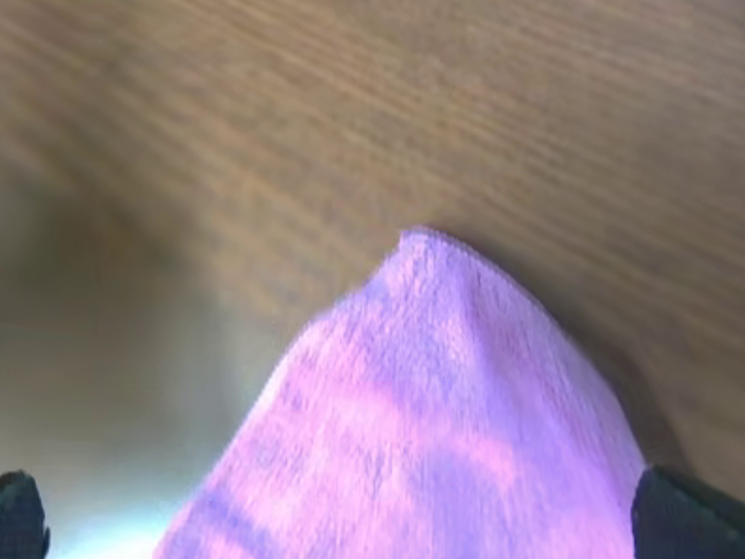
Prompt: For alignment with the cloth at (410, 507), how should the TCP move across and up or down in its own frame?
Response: 30 mm to the right, 95 mm down

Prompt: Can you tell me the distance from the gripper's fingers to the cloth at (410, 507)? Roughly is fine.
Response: 143 mm

